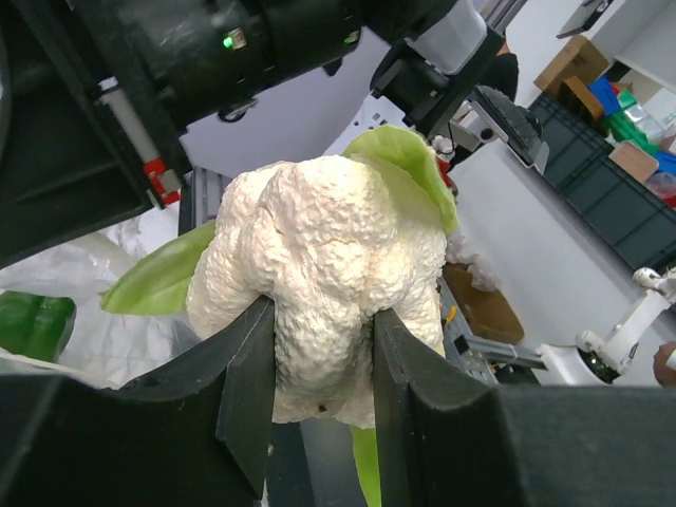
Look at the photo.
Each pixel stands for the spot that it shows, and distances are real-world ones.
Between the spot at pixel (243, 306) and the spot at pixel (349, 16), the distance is 14 cm.
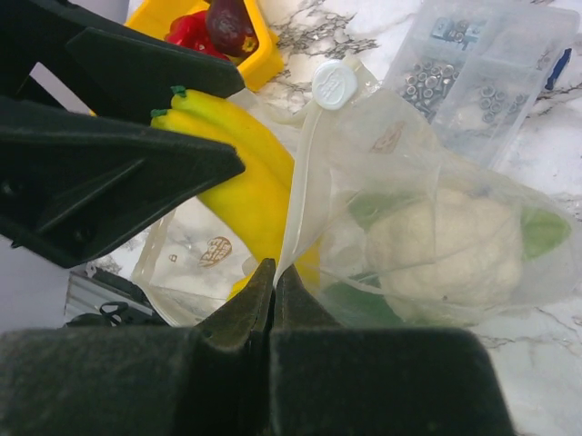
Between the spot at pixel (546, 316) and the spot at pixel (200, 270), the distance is 38 cm.
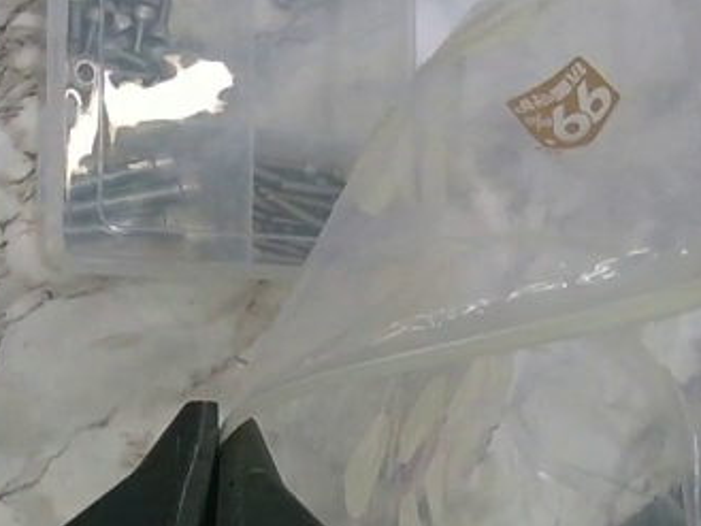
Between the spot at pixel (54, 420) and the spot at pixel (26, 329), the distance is 3 cm.
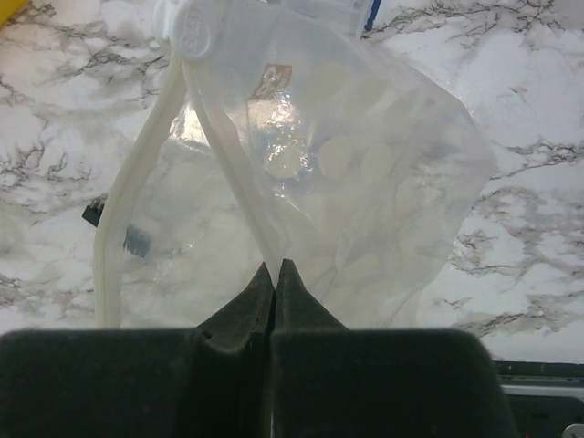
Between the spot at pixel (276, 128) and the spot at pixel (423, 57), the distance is 14 cm.
